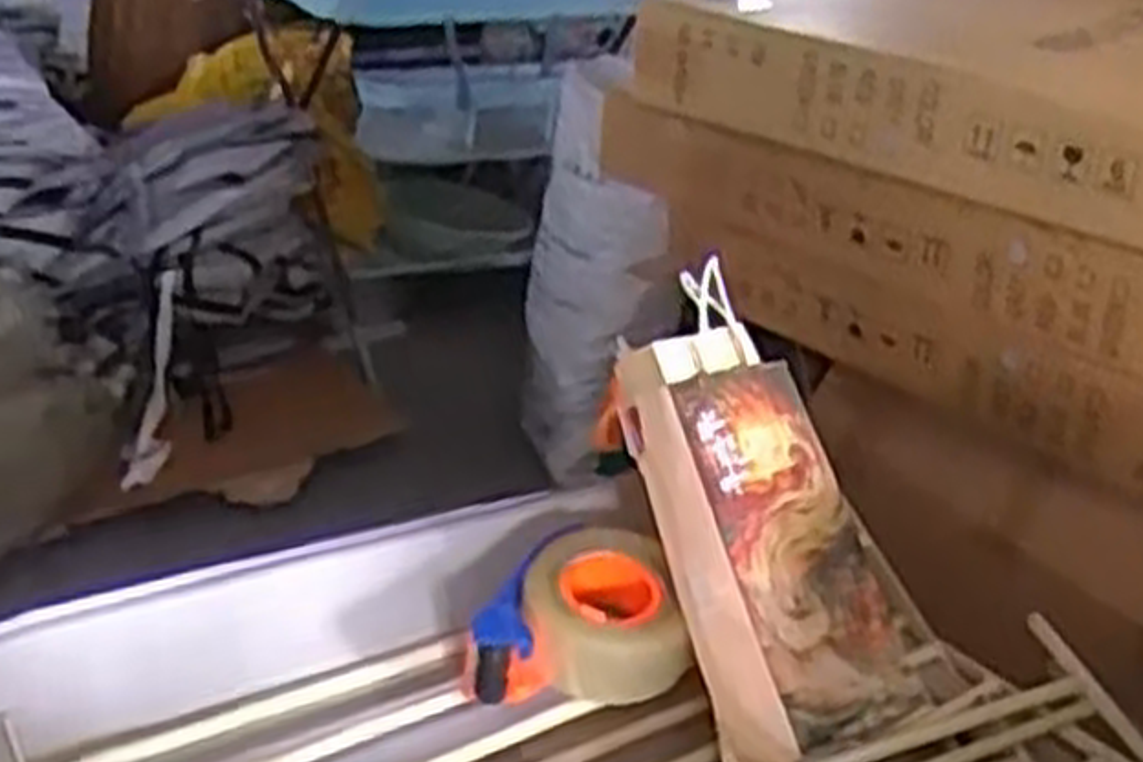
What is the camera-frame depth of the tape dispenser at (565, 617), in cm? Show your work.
Edge pixels: (465, 651), (693, 651)
True size parallel to the image plane: about 16.8 cm
Apparent size = 693 - 465 = 228 px
Focal length: about 1450 px
Depth = focal length * true size / apparent size = 1450 * 16.8 / 228 = 106.8 cm
